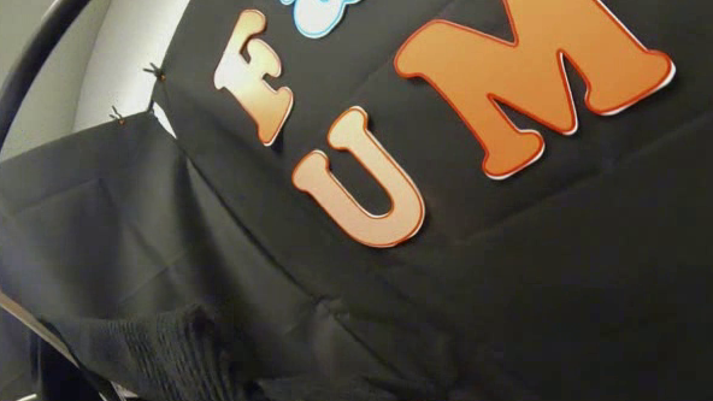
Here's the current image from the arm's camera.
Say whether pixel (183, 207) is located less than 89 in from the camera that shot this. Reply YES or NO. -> YES.
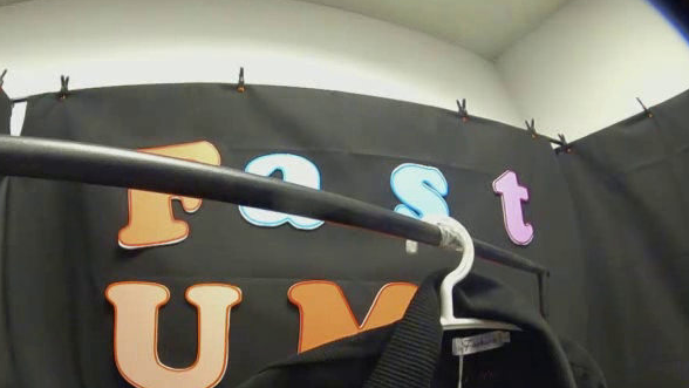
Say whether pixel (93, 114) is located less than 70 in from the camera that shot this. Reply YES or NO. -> YES.
